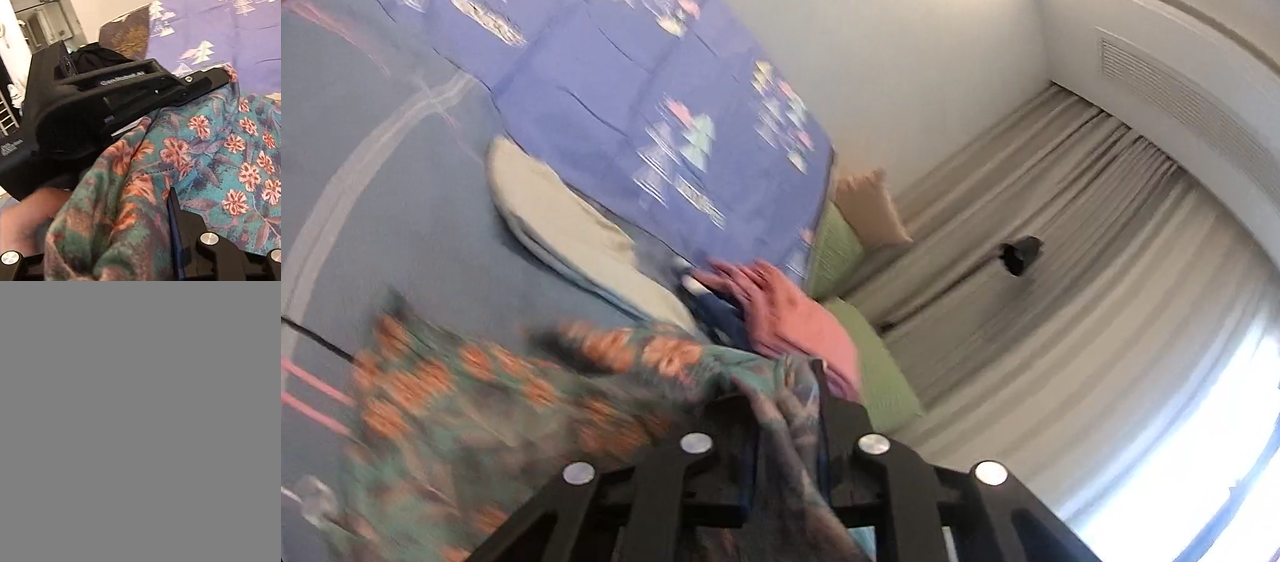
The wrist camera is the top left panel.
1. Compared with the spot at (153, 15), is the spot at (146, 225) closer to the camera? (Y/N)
Y.
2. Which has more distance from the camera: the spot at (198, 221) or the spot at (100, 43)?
My answer is the spot at (100, 43).
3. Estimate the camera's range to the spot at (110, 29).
Approximately 145 centimetres.
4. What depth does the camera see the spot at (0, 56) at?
The depth is 299 centimetres.
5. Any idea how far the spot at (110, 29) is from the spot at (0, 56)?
Estimated: 256 centimetres.
